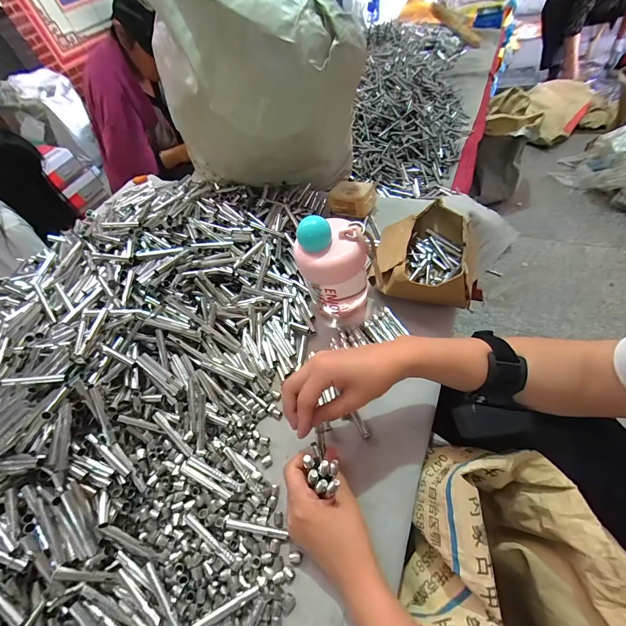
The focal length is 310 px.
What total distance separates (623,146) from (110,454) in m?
2.16

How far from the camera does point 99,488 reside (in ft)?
1.07

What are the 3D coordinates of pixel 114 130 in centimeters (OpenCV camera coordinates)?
(-66.8, -61.6, 104.3)

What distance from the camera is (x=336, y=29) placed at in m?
0.40

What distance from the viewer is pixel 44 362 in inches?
14.71

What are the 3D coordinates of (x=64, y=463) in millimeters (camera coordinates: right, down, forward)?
(-258, 156, 321)

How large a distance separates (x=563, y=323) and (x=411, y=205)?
875 mm

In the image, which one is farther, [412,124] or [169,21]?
[412,124]

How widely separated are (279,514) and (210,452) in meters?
0.10

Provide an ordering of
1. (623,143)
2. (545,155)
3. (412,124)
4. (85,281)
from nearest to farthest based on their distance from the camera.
(85,281) → (412,124) → (623,143) → (545,155)

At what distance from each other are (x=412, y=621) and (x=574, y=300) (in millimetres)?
1292

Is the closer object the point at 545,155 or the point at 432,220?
the point at 432,220

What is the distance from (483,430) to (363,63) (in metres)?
0.54

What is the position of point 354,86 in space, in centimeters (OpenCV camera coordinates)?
(6.8, -37.6, 51.4)

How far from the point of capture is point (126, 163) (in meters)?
1.12

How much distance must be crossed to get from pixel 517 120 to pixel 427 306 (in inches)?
57.70

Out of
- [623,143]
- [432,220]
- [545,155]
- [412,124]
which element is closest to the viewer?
[432,220]

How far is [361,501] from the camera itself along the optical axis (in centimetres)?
31.7

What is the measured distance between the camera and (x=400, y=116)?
1.01 meters

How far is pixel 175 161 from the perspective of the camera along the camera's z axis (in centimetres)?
115.5

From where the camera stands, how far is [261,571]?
1.019 ft

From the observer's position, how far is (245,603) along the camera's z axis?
294mm

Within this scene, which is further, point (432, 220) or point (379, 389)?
point (432, 220)
